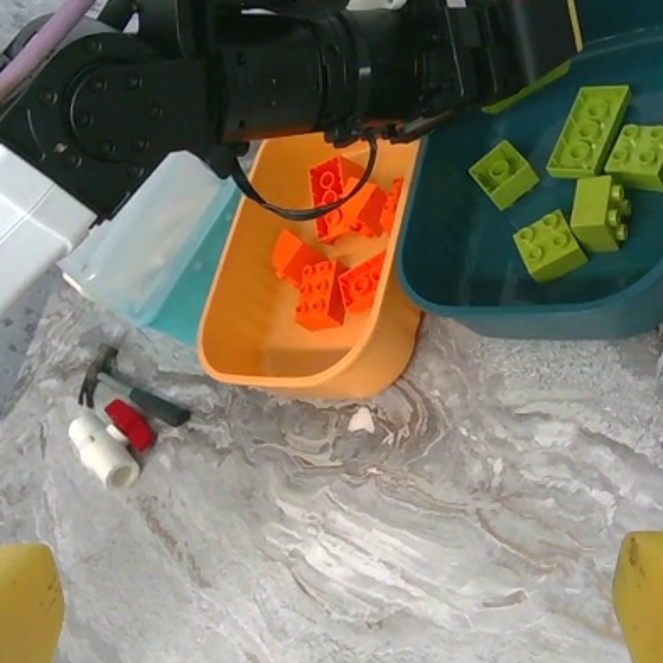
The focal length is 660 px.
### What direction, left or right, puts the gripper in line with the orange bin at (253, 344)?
Left.

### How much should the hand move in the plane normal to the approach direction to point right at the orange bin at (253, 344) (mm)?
59 mm left and 167 mm down.

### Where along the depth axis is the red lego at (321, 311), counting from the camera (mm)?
482 mm.

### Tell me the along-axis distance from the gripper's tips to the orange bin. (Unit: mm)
392 mm.

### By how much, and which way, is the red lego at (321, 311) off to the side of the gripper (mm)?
6 mm left.

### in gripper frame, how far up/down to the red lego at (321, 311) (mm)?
128 mm down.

